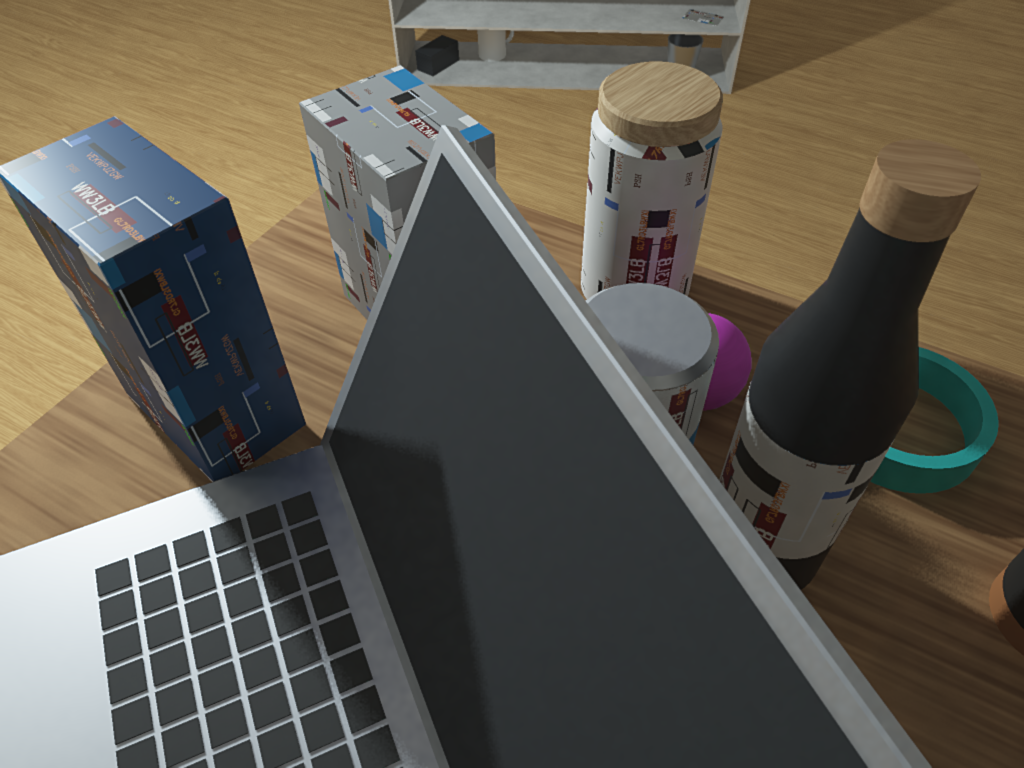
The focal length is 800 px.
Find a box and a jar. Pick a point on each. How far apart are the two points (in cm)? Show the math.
Box: at (161, 290), depth ≈ 35.0 cm
Jar: at (649, 175), depth ≈ 43.4 cm
Difference across the image ≈ 24.0 cm
Depth difference = 43.4 − 35.0 = 8.4 cm
Straight-line distance = √(difference across the image² + depth difference²) = √(24.0² + 8.4²) = 25.4 cm
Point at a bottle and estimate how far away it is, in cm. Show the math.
Pixel: (846, 360)
Edge pixels: (788, 317), (917, 391)
Apparent size = √((917 − 788)² + (391 − 317)²) = 149 px
True size ≈ 5.4 cm
Depth = focal length × true size ÷ apparent size = 800 × 5.4 ÷ 149 = 29.0 cm
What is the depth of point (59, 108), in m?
1.951
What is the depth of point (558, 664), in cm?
27.1
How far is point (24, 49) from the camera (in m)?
2.151
